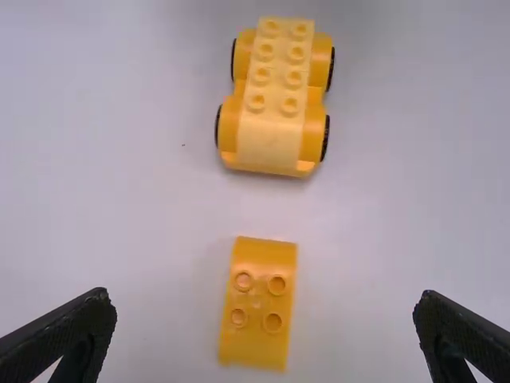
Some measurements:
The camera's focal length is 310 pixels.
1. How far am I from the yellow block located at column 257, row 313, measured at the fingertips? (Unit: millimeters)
50 mm.
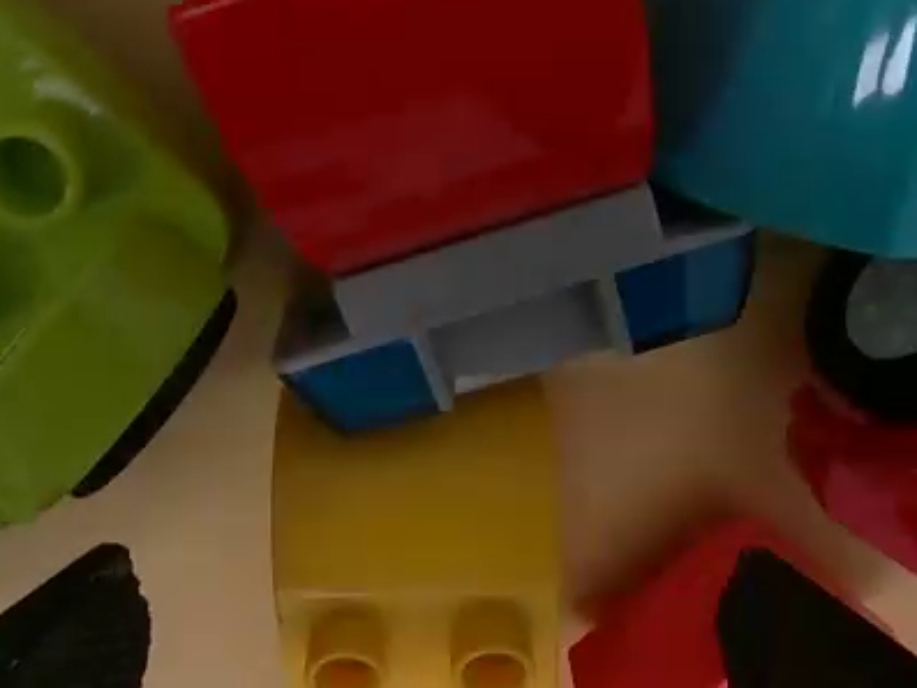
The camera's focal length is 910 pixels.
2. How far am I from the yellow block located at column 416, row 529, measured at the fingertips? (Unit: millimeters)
7 mm.
